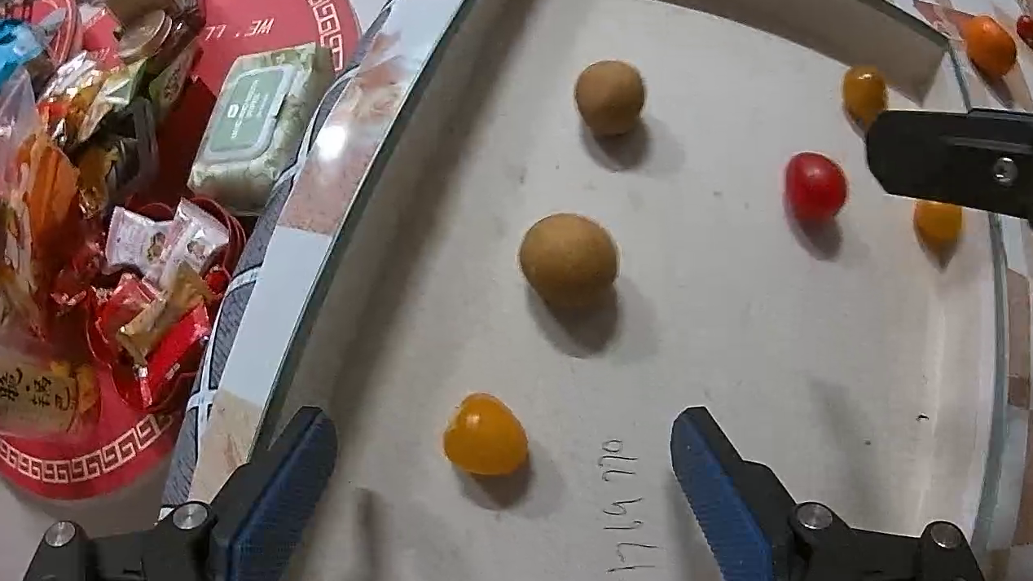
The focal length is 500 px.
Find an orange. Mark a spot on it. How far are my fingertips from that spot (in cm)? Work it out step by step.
Where the fingertips would meet: pixel (502, 408), depth ≈ 13.1 cm
Orange: pixel (482, 439), depth ≈ 12.0 cm
Forward = object depth - fingertip depth = 12.0 - 13.1 = -1.1 cm
Right of the fingertips ≈ -0.5 cm
Down from the fingertips ≈ 0.5 cm
Straight-line distance = √(forward² + right² + down²) = √((-1.1)² + (-0.5)² + 0.5²) = 1.3 cm
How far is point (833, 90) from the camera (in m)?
0.174
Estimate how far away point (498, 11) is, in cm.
18.5
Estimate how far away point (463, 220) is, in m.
0.161
